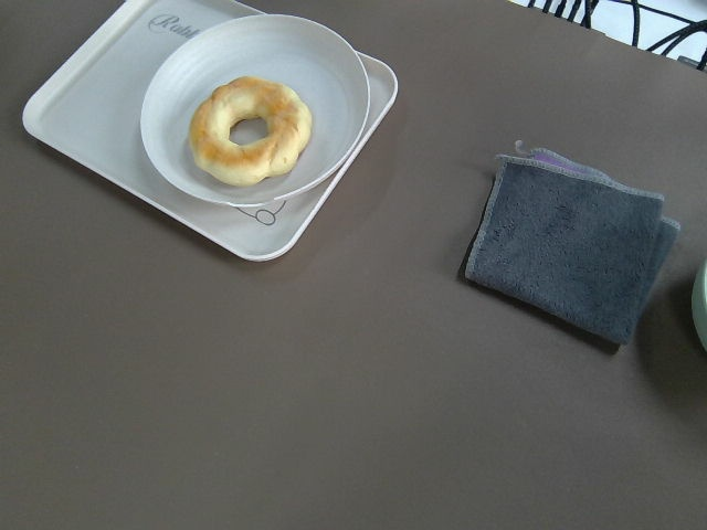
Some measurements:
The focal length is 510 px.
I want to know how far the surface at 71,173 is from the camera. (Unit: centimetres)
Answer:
About 46.0 centimetres.
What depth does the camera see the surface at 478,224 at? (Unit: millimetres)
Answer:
Looks like 406 millimetres.
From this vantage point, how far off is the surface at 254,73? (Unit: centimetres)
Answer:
Looks like 47.9 centimetres.
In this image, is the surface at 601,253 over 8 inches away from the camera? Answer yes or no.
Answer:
yes
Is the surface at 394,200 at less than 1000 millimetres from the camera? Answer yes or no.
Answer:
yes
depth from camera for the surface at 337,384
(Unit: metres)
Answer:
I'd say 0.366 metres.
